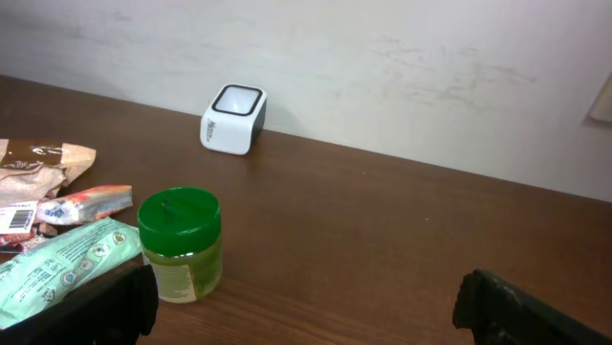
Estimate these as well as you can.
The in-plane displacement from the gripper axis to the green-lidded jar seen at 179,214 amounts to 10.3 cm to the left and 6.7 cm down.
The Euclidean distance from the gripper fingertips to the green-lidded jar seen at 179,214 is 19.0 cm.
